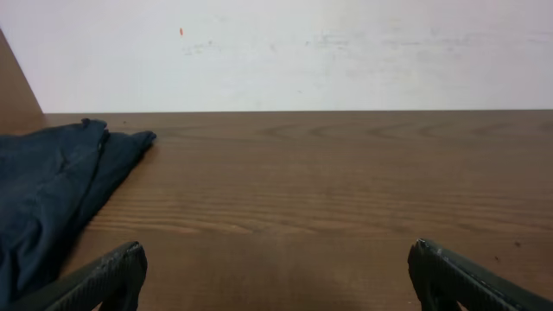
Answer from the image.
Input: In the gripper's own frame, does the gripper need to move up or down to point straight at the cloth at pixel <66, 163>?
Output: Down
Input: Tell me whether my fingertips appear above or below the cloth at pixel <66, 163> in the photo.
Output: Below
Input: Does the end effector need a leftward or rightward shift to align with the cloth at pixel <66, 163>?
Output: Left
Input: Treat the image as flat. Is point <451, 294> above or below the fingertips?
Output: Below
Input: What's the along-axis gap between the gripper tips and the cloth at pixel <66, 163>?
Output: 0.26 m
